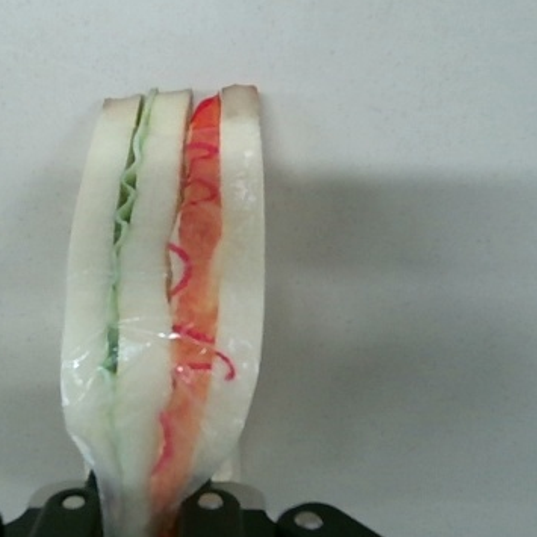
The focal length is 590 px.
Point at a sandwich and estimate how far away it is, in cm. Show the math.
Location: (165, 321)
Edge pixels: (60, 349), (260, 357)
Apparent size = √((260 - 60)² + (357 - 349)²) = 200 px
Physical size ≈ 4.4 cm
Distance = focal length · physical size / apparent size = 590 · 4.4 / 200 = 13.0 cm
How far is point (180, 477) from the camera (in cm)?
11.7
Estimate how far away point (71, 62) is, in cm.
17.9
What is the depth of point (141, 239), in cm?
13.8
